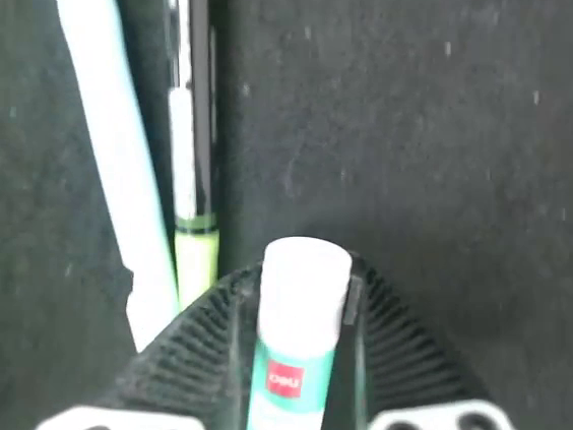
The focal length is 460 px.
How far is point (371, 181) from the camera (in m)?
0.120
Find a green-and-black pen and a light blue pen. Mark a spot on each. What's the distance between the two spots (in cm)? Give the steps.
Green-and-black pen: at (193, 129), depth: about 11.1 cm
Light blue pen: at (112, 149), depth: about 11.2 cm
Offset across the image: about 2.0 cm
Depth offset = 11.2 - 11.1 = 0.1 cm
Distance = sqrt(offset across the image^2 + depth offset^2) = sqrt(2.0^2 + 0.1^2) = 2.0 cm
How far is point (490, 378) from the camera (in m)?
0.142
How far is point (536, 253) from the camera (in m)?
0.128
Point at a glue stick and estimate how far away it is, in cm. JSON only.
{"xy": [300, 317], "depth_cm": 11.2}
